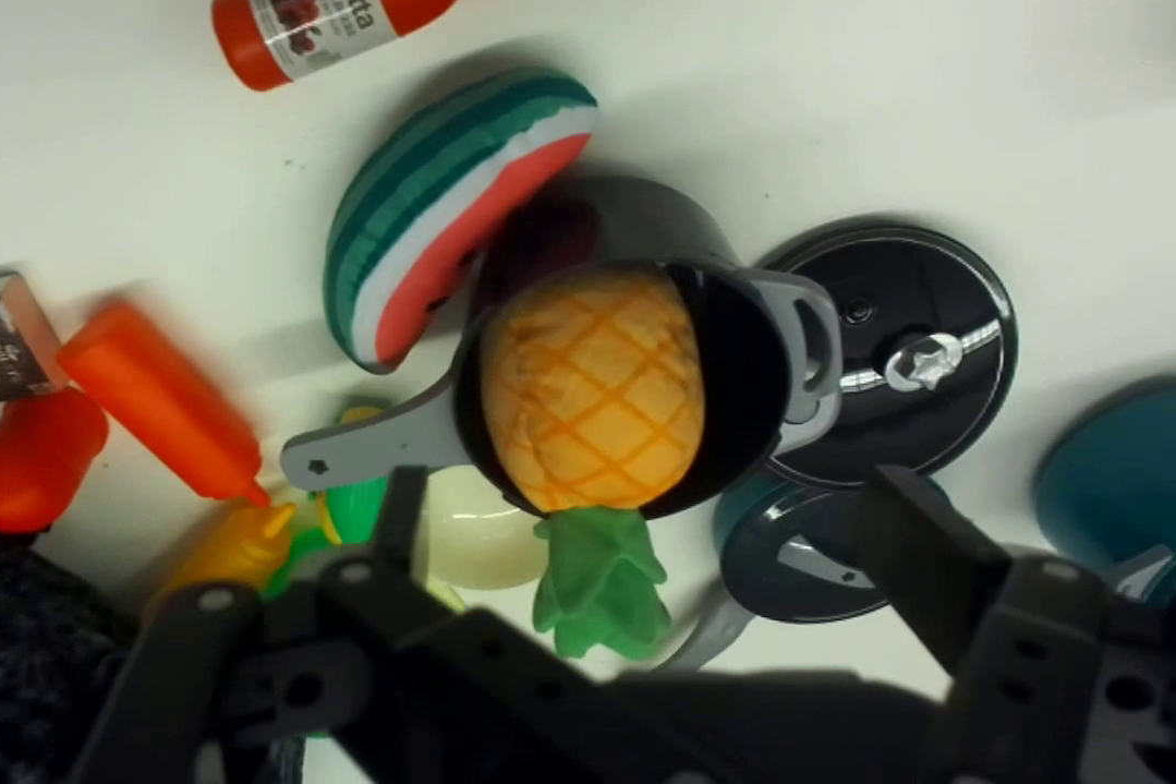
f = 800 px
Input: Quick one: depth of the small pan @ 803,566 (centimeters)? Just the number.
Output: 40.2
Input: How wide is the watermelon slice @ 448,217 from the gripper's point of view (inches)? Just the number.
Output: 1.9
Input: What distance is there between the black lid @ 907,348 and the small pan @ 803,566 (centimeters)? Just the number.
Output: 13.3
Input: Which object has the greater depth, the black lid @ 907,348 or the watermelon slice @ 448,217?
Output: black lid
